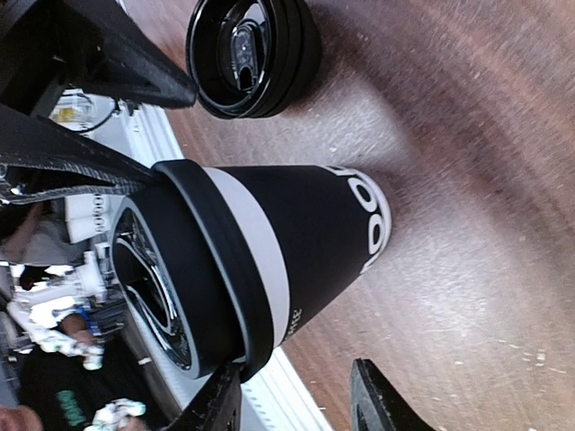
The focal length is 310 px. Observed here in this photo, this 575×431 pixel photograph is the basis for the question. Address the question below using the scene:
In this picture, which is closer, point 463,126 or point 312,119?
point 463,126

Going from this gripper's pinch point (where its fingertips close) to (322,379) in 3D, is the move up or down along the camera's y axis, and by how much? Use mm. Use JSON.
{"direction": "down", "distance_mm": 87}

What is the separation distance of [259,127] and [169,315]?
0.158m

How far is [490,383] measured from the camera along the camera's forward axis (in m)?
0.133

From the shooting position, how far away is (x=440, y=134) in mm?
133

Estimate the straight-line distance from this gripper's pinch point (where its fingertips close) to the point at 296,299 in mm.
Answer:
27

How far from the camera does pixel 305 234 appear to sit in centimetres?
10.3

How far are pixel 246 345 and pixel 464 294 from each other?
0.119 metres

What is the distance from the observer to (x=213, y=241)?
0.078 m

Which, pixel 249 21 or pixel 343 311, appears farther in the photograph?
pixel 343 311

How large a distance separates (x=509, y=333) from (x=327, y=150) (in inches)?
5.89

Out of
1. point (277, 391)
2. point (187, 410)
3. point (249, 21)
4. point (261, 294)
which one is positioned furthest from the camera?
point (277, 391)

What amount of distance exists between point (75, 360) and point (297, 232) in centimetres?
111.0

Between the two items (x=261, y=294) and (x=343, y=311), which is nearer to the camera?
(x=261, y=294)

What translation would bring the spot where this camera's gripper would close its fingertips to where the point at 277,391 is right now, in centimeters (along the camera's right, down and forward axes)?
(-1.8, 13.6, 19.5)

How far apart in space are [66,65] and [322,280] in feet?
0.501

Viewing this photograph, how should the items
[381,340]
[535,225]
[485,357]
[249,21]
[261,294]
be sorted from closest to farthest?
[261,294] → [535,225] → [485,357] → [249,21] → [381,340]

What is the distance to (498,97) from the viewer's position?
10.9 cm

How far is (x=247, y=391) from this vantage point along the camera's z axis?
332 millimetres

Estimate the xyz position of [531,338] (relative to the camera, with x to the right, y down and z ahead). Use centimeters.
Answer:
(12.4, 6.5, 11.5)

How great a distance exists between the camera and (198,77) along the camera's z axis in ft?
0.603

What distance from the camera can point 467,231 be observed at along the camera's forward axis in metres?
0.133

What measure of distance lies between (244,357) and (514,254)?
0.127 m

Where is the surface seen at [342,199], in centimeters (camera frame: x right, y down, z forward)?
(2.1, -0.6, 12.8)

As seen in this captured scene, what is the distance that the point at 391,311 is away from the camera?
0.174 metres

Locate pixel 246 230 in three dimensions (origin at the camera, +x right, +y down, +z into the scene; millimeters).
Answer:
(-13, 5, 86)

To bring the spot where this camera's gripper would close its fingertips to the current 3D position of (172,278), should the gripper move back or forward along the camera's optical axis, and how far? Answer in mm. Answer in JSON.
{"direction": "back", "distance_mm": 17}
